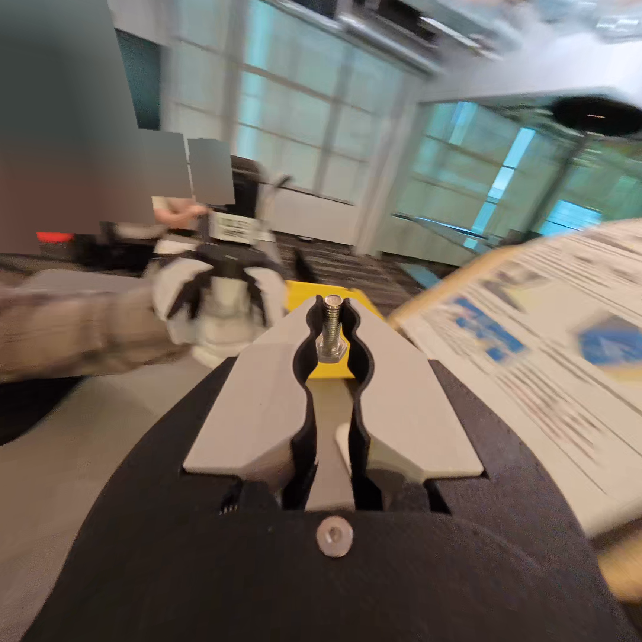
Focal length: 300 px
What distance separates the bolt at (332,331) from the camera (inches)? 5.6 in from the camera.
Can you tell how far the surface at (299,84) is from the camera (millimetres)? About 4470 mm.
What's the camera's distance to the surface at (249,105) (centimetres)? It's 447.8 cm away.
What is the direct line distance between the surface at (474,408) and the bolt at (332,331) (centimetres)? It comes to 7.7 cm.
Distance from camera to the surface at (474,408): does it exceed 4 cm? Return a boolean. true
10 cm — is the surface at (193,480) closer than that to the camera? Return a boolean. true
